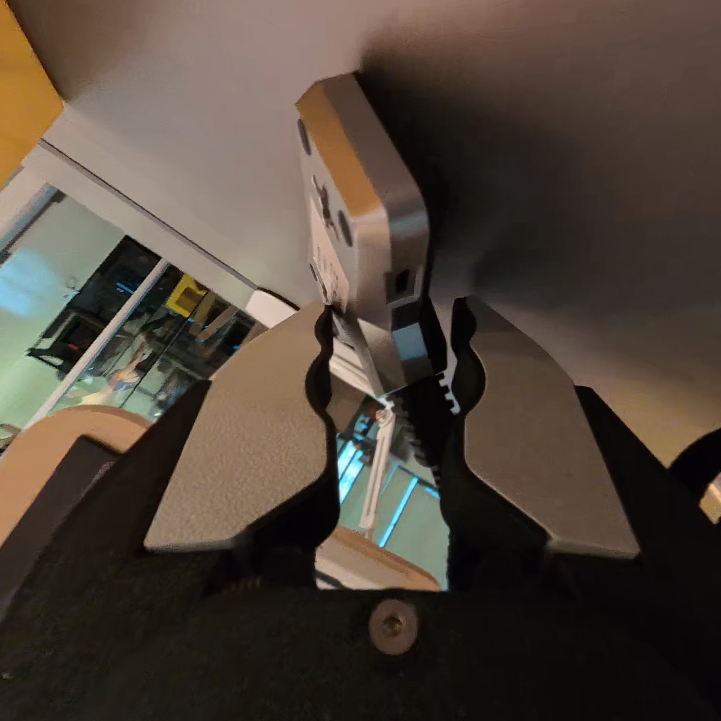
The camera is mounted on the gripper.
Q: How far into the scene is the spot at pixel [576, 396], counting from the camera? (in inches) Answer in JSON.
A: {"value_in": 3.4}
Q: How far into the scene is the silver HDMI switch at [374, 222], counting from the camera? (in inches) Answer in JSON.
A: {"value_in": 2.8}
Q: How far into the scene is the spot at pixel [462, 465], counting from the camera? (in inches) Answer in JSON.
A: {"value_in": 2.9}
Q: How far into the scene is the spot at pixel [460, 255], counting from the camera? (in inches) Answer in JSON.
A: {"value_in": 4.8}
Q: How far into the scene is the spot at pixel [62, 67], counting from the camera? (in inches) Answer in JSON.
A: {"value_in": 6.4}
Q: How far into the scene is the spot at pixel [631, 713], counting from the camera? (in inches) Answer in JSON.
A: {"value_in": 1.7}
